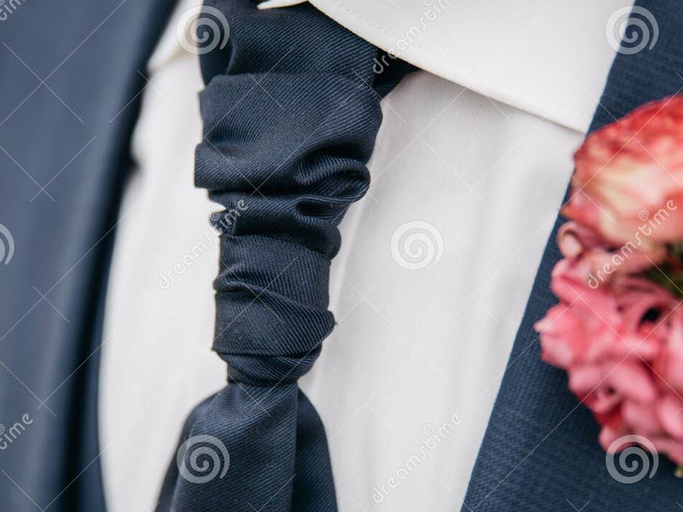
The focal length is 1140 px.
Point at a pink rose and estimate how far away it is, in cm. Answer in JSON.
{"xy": [674, 173], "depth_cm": 32.5}
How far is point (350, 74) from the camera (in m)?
0.390
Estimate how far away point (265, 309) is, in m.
0.387
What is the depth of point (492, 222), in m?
0.399
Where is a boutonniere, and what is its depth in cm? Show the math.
Pixel: (670, 279)
Edges: (676, 472), (680, 94)
Apparent size = sqrt((680 - 676)^2 + (472 - 94)^2) = 378 px
Actual size ≈ 11.2 cm
Distance from the camera = focal length * actual size / apparent size = 1140 * 11.2 / 378 = 33.8 cm
